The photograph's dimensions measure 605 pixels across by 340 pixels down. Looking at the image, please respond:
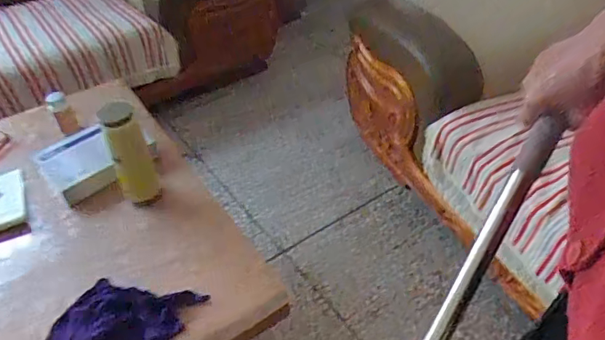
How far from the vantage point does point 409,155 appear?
158.5 centimetres

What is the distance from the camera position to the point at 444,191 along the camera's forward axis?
1.374 m

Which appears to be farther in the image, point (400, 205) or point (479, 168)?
point (400, 205)

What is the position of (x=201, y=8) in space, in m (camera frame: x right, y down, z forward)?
(-0.401, -0.640, 1.941)

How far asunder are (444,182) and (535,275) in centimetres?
33.6

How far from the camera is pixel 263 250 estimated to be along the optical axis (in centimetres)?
152.5

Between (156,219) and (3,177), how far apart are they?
405mm

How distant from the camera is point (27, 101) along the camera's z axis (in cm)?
174.5

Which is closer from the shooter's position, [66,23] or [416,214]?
[416,214]

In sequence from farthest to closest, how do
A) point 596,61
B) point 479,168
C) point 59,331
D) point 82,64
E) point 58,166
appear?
point 82,64, point 479,168, point 58,166, point 59,331, point 596,61

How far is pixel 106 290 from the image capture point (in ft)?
2.697

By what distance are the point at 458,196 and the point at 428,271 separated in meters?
0.268

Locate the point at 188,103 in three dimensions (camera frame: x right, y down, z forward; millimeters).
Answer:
(-538, -315, 2303)

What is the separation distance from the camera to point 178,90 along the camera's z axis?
2295 mm

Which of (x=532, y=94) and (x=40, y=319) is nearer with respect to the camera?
(x=532, y=94)

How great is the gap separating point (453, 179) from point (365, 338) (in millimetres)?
487

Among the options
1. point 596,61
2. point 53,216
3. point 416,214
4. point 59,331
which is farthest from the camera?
point 416,214

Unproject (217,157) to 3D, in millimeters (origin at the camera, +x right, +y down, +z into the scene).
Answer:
(-337, -47, 1940)

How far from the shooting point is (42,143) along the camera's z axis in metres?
1.274

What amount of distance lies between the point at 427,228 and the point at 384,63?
557 mm

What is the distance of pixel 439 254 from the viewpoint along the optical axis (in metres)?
1.498

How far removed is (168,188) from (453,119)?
763mm

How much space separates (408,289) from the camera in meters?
1.422
